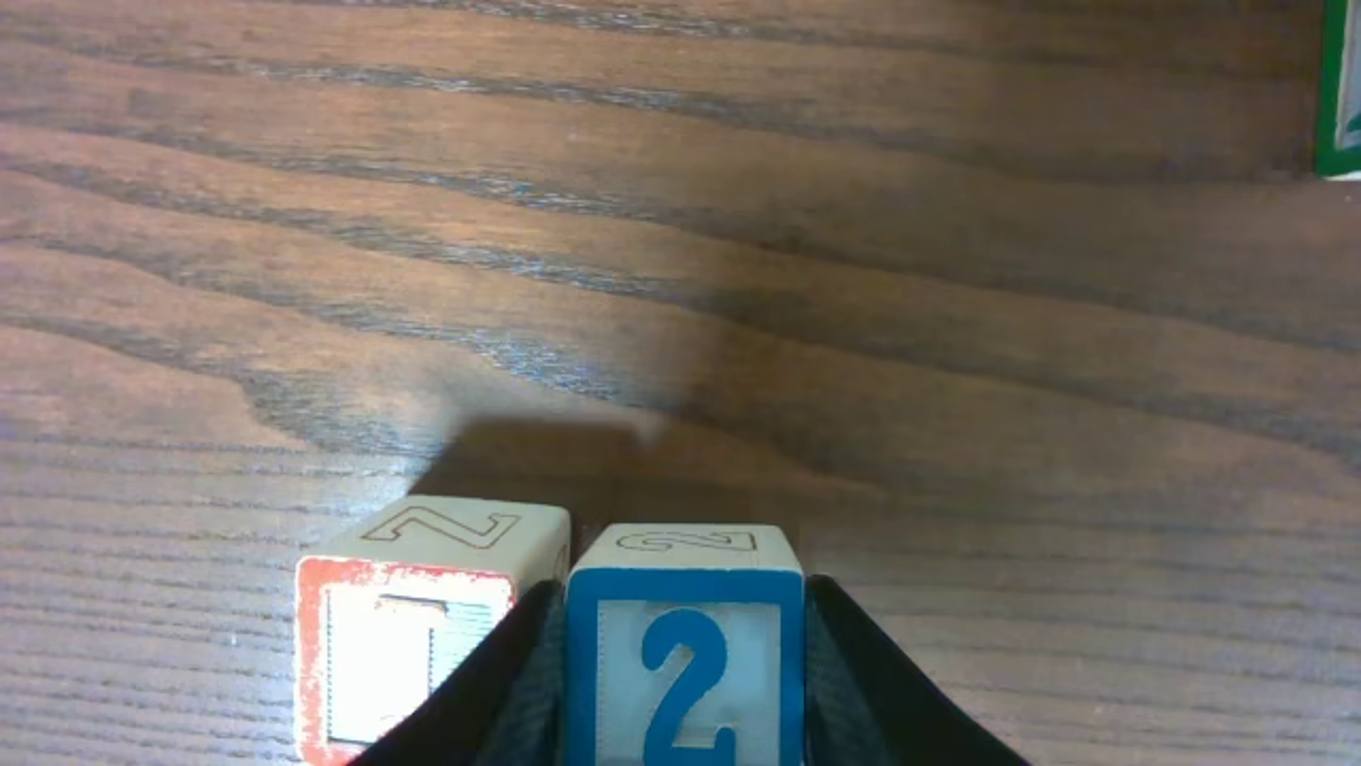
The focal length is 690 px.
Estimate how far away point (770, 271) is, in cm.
11.0
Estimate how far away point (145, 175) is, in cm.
11.7
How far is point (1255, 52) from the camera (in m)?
0.102
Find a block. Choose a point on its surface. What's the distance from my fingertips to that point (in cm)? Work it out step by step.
Where the fingertips would meet: pixel (672, 633), depth: about 9.5 cm
Block: pixel (683, 588), depth: about 8.3 cm
Forward = object depth - fingertip depth = 8.3 - 9.5 = -1.2 cm
Right of the fingertips: about 0.1 cm
Down from the fingertips: about -1.0 cm
Straight-line distance = sqrt(forward^2 + right^2 + down^2) = sqrt((-1.2)^2 + 0.1^2 + (-1.0)^2) = 1.6 cm
